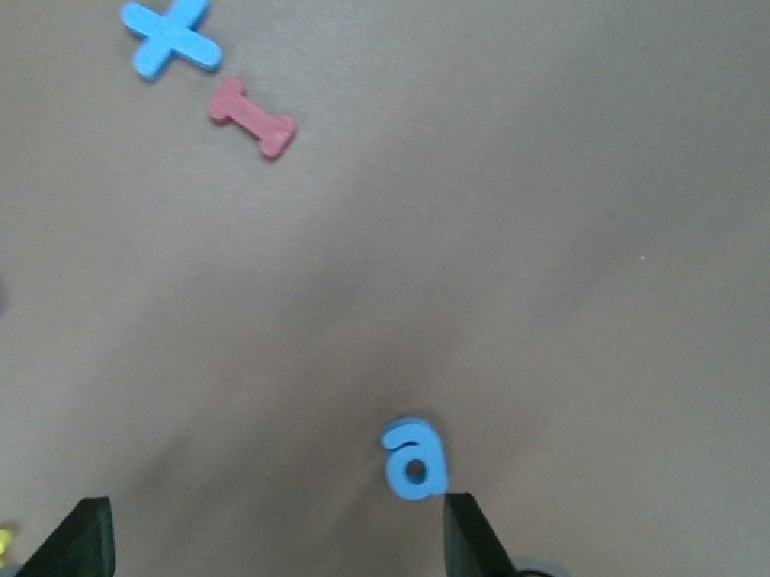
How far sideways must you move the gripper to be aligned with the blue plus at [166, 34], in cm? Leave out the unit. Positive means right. -4.3
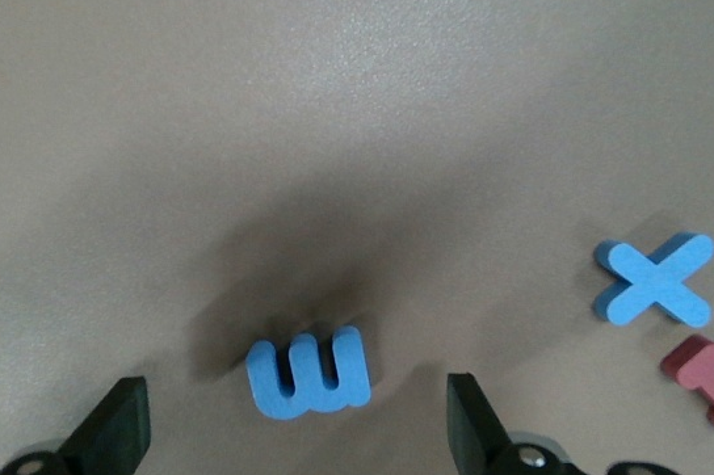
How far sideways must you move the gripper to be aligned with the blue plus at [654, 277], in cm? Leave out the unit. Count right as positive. 10.8
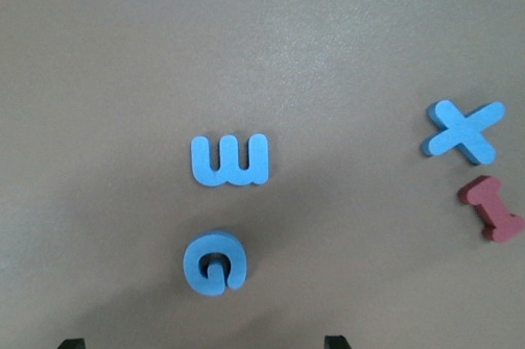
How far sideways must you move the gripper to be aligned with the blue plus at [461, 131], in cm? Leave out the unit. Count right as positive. 11.7
